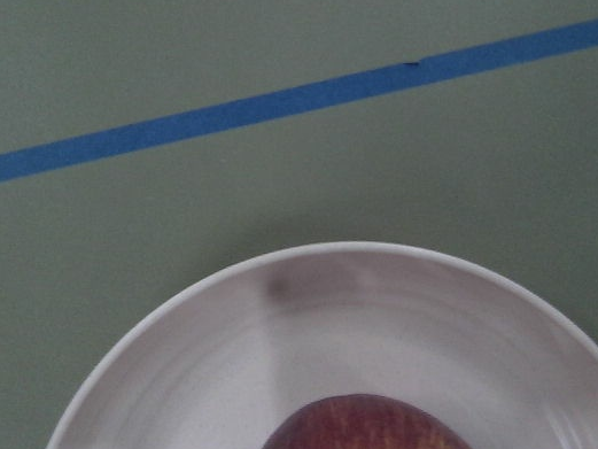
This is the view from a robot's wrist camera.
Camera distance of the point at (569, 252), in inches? The point at (569, 252) sits about 7 in away.
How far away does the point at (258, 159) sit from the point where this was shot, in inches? Maybe 8 in.
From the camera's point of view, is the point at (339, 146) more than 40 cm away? no
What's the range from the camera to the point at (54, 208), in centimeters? Maybe 19 cm.
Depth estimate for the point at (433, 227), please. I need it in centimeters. About 19 cm from the camera.
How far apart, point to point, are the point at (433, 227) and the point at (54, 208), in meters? That's roughly 0.14 m.
